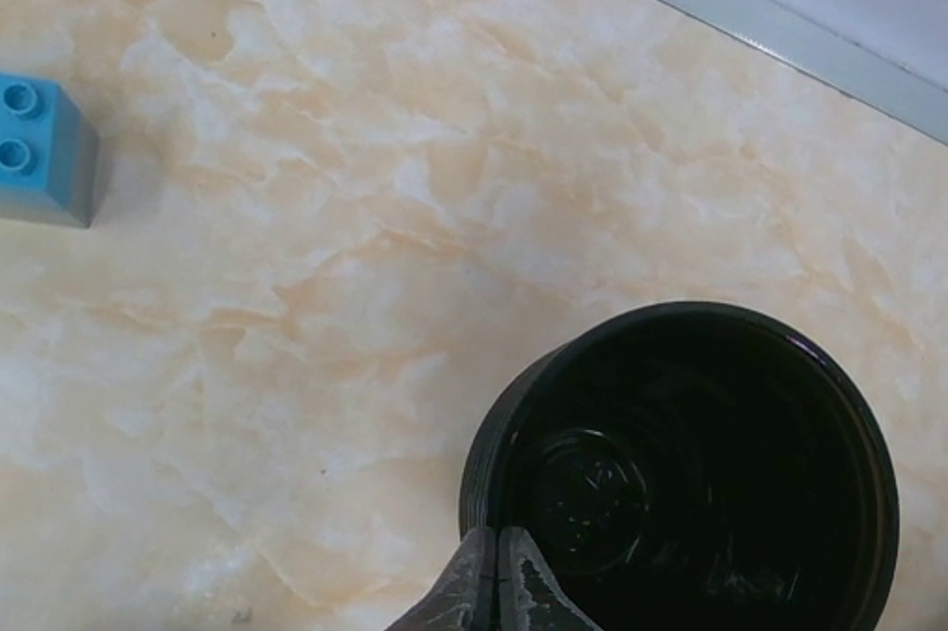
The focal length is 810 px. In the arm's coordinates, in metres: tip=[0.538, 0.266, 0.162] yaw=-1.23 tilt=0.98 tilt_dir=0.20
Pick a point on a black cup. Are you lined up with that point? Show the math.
Black cup: at (680, 458)
Spot straight below the gripper: (425, 526)
Gap right in the image: about 0.062 m
Gap up in the image: about 0.020 m
Image right, in the arm's axes = (cos(yaw), sin(yaw)) = (cos(-1.23), sin(-1.23)) = (0.334, -0.942)
Image up, in the arm's axes = (-sin(yaw), cos(yaw)) = (0.942, 0.334)
Move = gap right * image right + gap up * image up = 0.062 * (0.334, -0.942) + 0.020 * (0.942, 0.334) = (0.040, -0.052) m
Goal = tip + move = (0.538, 0.266) + (0.040, -0.052) = (0.578, 0.214) m
Length of the move = sqrt(0.040^2 + (-0.052)^2) = 0.066 m
Lined up (within 0.02 m)? 0.066 >= 0.02, so no
